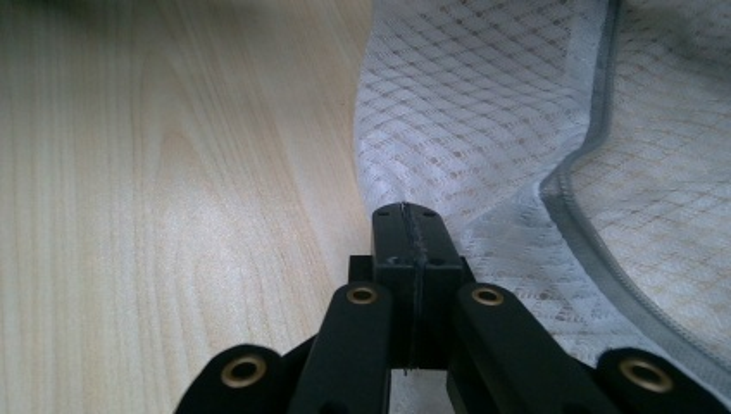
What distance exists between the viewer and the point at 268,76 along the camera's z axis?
0.471 feet

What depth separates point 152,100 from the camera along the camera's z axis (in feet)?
0.47

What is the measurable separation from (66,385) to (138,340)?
0.02 meters

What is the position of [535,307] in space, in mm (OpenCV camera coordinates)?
(41, 24, 89)

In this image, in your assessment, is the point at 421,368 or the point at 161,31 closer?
the point at 421,368

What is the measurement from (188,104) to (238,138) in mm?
27

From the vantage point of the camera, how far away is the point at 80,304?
11.4 cm

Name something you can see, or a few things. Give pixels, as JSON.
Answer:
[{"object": "grey zipper band", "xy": [593, 250]}]

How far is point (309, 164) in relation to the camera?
12.7 centimetres

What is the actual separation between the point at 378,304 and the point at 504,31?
0.409 ft

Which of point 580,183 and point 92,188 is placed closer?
point 580,183

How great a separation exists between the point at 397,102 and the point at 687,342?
96 millimetres

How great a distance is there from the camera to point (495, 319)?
6.2cm

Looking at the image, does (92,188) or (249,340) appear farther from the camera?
(92,188)

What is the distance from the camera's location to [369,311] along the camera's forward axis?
6.5 cm

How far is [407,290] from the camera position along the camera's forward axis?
75mm

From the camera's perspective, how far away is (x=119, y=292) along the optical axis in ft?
0.38

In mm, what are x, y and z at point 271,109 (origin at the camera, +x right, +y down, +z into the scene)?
(-34, -36, 138)
